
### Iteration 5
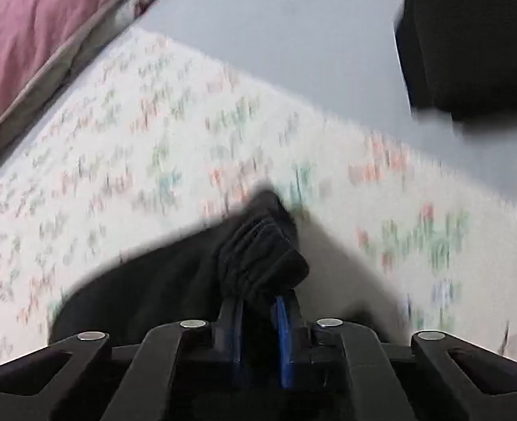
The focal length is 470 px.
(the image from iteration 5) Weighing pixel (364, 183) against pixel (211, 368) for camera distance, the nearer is pixel (211, 368).

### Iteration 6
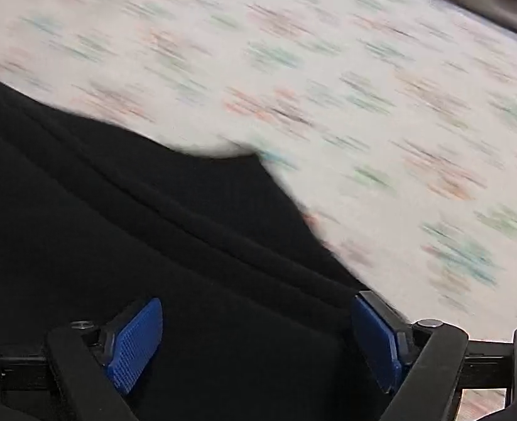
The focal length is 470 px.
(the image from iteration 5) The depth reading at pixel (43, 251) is 436 mm.
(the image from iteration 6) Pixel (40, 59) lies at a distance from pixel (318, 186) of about 232 mm.
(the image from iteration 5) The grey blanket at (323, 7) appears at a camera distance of 402 mm.
